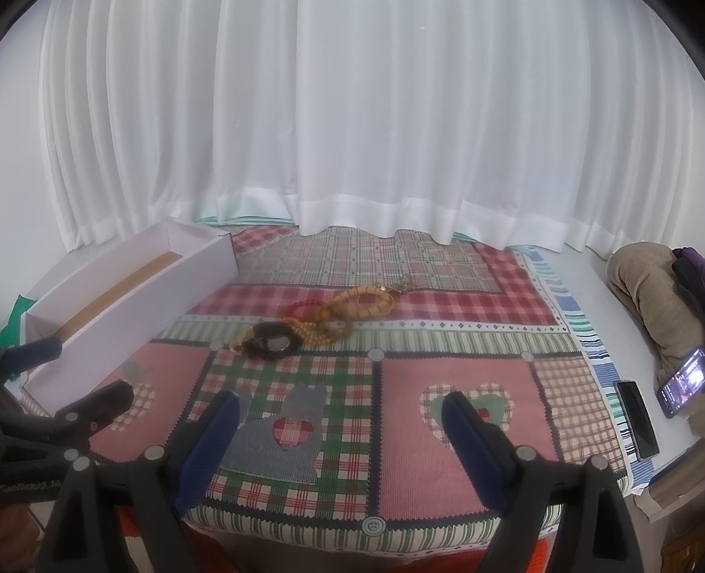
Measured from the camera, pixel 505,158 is 0.575 metres away.
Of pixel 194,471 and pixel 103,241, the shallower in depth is pixel 194,471.
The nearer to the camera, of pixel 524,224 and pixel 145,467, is pixel 145,467.
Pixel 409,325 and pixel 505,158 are 0.484 metres apart.
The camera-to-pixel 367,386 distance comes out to 0.352 metres.
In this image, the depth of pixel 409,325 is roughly 0.445 metres.
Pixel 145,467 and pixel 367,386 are 0.318 metres apart.
